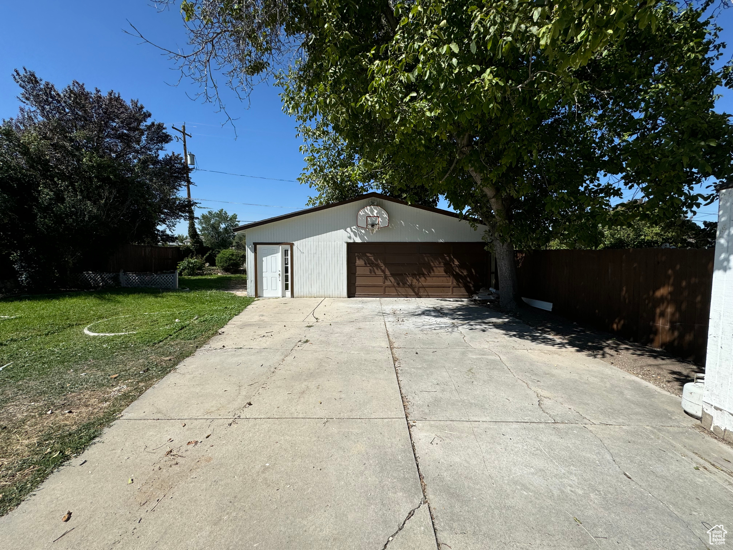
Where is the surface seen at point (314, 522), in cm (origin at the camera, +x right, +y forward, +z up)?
(-33, 209, -154)

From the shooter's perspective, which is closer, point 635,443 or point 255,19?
point 635,443

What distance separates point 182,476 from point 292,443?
84cm

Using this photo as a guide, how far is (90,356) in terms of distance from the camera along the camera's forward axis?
5.29 meters

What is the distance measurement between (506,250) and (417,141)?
441cm

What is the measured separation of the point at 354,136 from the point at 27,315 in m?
9.21

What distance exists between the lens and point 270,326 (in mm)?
7590

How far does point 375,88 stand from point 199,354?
5487 mm

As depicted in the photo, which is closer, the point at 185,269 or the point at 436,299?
the point at 436,299

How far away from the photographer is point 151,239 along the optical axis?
17.8 meters

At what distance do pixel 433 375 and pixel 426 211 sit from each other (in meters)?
8.67

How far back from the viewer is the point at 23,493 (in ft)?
7.59

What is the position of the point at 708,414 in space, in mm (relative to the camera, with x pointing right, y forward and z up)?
(3273, 3209, -1331)

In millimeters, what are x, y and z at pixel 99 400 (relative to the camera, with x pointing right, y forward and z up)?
(-2985, 3752, -1400)

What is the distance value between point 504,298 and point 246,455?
855 cm

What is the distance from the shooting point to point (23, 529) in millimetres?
2025

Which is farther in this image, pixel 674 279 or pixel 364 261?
pixel 364 261

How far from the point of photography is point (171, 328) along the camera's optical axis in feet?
23.3

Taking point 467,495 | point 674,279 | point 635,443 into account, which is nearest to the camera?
point 467,495

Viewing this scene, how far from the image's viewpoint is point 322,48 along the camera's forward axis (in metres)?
6.69

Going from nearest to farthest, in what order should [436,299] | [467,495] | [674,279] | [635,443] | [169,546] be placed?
[169,546] < [467,495] < [635,443] < [674,279] < [436,299]

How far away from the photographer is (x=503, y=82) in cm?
515

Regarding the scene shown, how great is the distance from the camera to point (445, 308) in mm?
10250
